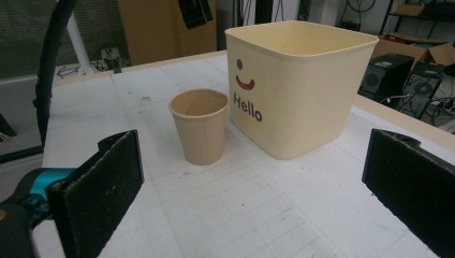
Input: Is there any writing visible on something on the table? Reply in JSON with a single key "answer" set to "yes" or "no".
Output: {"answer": "yes"}
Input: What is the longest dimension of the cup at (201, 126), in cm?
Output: about 10.1 centimetres
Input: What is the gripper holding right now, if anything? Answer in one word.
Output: Nothing
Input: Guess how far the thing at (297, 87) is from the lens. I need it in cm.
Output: about 25.4 centimetres
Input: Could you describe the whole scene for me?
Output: A tan cup and a cream-coloured container with a smiling face and the word "Hello" stand on a white tabletop. Two black gripper fingers reach in from the left and right sides. Behind the table is a cluttered room with cardboard, cables and dark equipment.
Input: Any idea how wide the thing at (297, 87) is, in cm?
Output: about 17.6 centimetres
